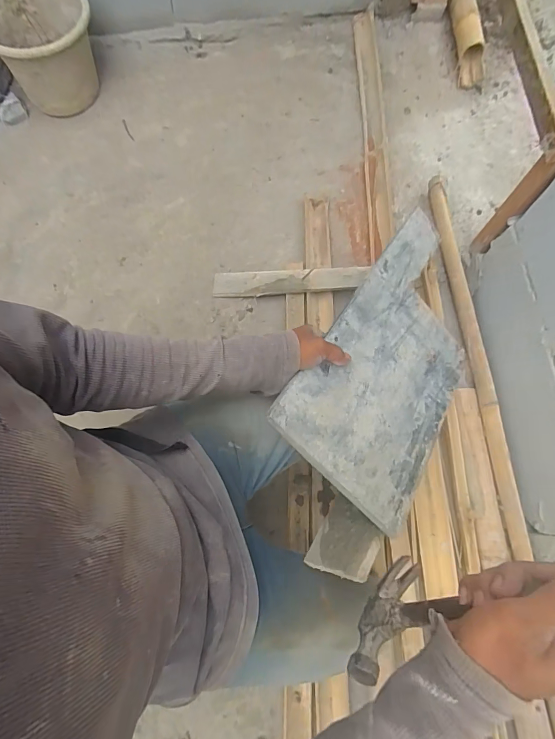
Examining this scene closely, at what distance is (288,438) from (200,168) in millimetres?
915

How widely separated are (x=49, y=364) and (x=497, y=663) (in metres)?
0.440

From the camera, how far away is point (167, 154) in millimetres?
1115

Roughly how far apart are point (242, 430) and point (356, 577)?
0.798ft

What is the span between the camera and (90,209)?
3.510 ft

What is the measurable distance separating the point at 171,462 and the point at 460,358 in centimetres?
52.9

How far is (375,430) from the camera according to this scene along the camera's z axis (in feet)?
1.769

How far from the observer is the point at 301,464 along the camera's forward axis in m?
0.825

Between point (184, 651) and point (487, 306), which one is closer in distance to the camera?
point (184, 651)

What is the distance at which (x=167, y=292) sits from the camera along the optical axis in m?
0.981

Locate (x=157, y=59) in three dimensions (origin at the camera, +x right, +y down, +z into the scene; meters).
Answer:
(-0.370, -0.916, 1.242)

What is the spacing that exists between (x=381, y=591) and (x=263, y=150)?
1.114 meters

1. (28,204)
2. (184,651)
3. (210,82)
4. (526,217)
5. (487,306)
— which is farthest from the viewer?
(210,82)

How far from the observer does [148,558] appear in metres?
0.336

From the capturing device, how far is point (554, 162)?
73.4cm

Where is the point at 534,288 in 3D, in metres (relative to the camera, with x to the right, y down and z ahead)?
(0.481, -0.142, 0.790)

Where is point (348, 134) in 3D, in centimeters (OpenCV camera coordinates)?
(18.8, -63.7, 116.7)

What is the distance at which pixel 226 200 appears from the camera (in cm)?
106.7

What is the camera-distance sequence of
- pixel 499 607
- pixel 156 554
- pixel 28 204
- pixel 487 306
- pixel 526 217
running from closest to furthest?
pixel 499 607
pixel 156 554
pixel 526 217
pixel 487 306
pixel 28 204

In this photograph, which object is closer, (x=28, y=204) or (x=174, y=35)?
(x=28, y=204)

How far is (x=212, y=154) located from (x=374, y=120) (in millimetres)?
451

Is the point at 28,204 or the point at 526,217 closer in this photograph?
the point at 526,217

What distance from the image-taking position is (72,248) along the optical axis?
1012 millimetres
